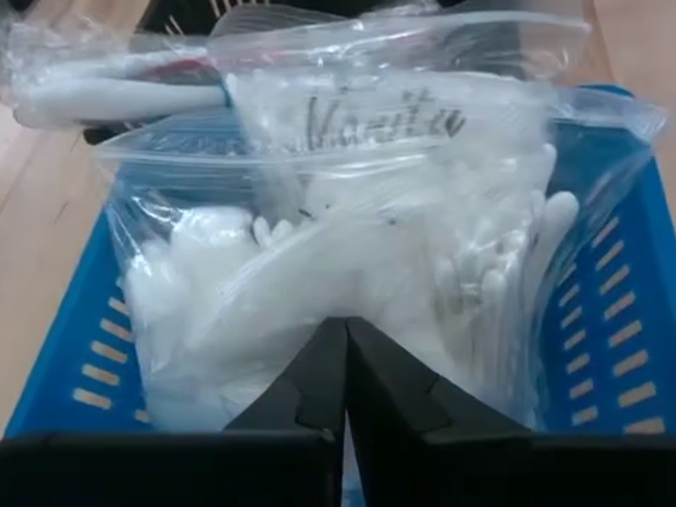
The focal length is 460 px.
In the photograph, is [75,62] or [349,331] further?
[75,62]

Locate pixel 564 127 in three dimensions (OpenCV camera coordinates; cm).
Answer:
(5.8, -3.2, 12.1)

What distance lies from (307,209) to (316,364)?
0.052m

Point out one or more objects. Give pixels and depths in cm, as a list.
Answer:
- blue bin (623, 338): 10.9 cm

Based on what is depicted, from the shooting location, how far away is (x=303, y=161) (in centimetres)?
12.5

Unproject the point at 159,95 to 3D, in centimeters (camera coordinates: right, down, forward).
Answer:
(-5.9, -5.3, 14.8)

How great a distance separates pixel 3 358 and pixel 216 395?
0.138m

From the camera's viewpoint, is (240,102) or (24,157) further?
(24,157)

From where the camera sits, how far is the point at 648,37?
0.207m

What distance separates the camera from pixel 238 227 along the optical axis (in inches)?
4.80

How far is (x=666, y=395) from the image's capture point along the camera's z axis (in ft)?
0.311

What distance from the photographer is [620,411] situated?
107mm

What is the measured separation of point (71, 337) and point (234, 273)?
0.052 meters

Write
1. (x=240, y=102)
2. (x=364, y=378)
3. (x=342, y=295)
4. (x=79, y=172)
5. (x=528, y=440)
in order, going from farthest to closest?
(x=79, y=172) → (x=240, y=102) → (x=342, y=295) → (x=364, y=378) → (x=528, y=440)

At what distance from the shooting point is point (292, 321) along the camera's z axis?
0.107 m

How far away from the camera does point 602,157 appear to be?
12.0 centimetres

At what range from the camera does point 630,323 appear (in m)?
0.108
